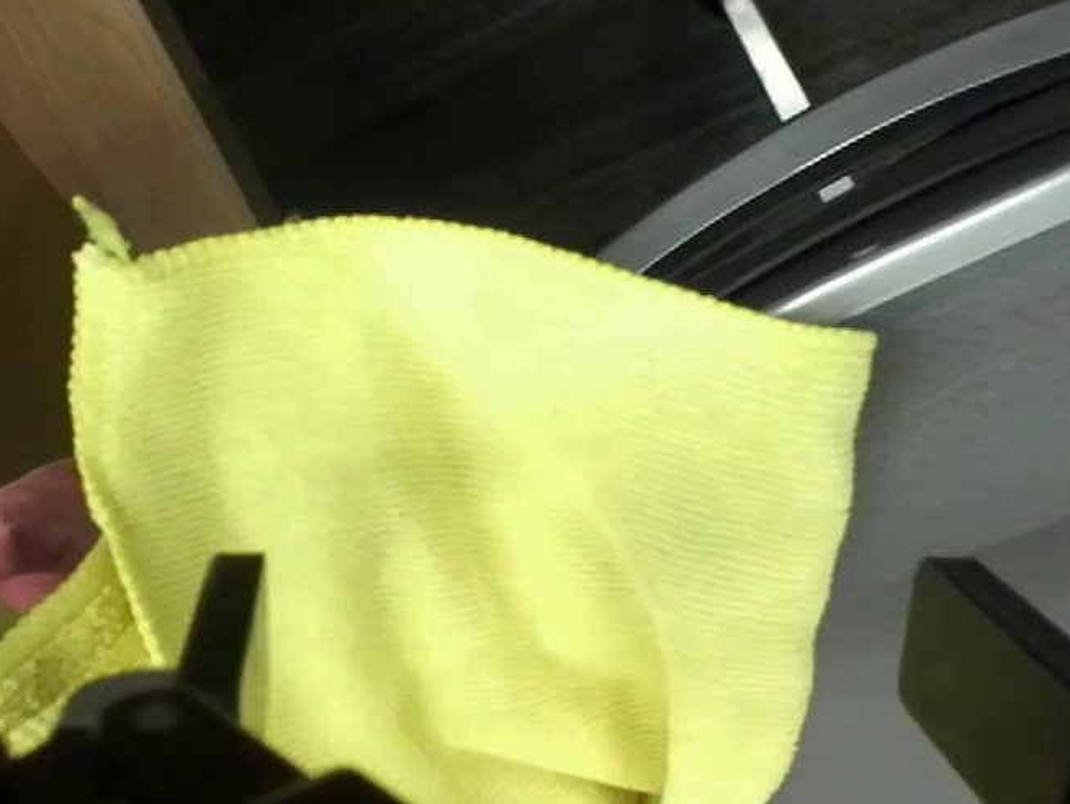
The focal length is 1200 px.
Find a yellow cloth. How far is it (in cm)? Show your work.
Position in the image: (516, 446)
Opposite edges: (76, 445), (814, 629)
Span in the image = sqrt((814 - 76)^2 + (629 - 445)^2) = 761 px
Actual span: about 13.2 cm
Distance = focal length * actual span / span in the image = 1200 * 13.2 / 761 = 20.8 cm
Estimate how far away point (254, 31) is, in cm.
129.6
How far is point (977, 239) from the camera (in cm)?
19.7
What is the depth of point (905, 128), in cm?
68.6
